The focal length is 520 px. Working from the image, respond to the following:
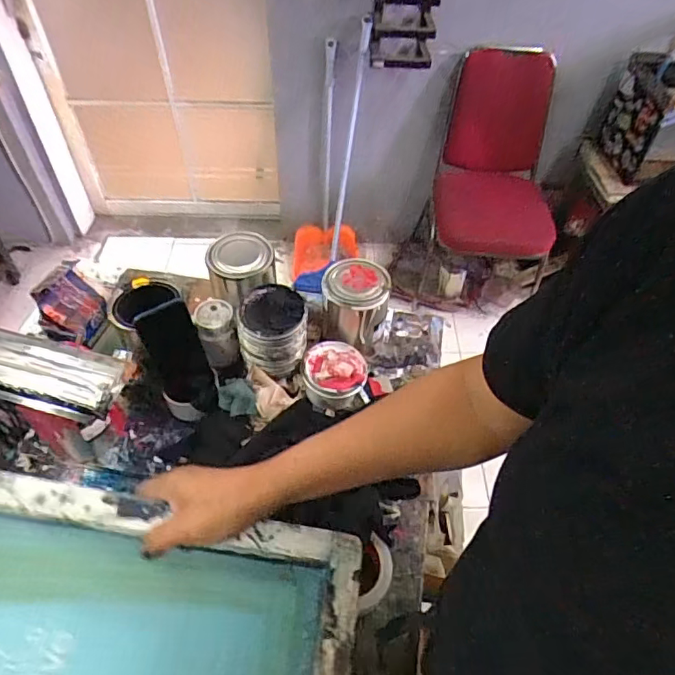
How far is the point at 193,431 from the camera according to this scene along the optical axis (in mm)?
783

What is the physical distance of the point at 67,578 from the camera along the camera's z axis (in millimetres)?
457

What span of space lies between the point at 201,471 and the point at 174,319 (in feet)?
1.166

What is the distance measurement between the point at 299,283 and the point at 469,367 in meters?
1.732

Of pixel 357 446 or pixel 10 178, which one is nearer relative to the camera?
pixel 357 446

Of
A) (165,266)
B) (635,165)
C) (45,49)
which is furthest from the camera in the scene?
(165,266)

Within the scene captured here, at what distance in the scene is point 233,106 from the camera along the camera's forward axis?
6.957 feet

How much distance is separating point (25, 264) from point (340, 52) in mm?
1596

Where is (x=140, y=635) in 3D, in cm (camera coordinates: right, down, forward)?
(-16.8, 25.4, 43.9)

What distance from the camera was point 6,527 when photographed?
0.473m

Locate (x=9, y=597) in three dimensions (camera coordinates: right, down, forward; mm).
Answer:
(-282, 223, 442)

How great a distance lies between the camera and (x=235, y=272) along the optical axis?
814mm

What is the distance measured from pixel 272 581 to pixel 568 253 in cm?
204.8

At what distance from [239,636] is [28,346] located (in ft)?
1.519

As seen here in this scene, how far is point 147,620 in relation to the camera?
0.445m

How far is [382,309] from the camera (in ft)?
2.690

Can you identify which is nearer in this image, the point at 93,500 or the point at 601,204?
the point at 93,500

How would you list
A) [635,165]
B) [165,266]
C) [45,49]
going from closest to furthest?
[635,165] → [45,49] → [165,266]

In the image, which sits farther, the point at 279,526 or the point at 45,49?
the point at 45,49

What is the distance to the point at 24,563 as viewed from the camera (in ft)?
1.507

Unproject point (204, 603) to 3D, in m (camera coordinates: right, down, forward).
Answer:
(-0.119, 0.238, 0.461)

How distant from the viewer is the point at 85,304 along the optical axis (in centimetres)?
76.3

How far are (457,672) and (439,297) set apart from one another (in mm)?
1620
